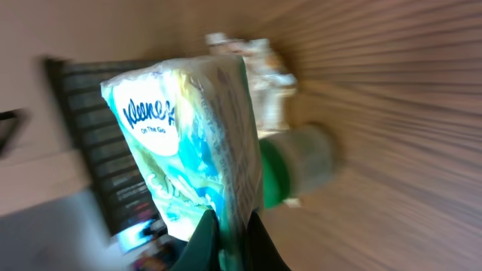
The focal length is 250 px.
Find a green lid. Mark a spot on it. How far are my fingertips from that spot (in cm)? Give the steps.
Where the fingertips would meet: at (238, 224), depth ≈ 9.5 cm
Green lid: at (276, 187), depth ≈ 20.7 cm
Ahead = object depth − fingertip depth = 20.7 − 9.5 = 11.2 cm
Right of the fingertips ≈ 3.2 cm
Down from the fingertips ≈ 1.0 cm
Straight-line distance = √(ahead² + right² + down²) = √(11.2² + 3.2² + 1.0²) = 11.7 cm
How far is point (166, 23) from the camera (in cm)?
66.9
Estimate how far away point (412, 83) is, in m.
0.167
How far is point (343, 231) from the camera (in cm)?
26.9
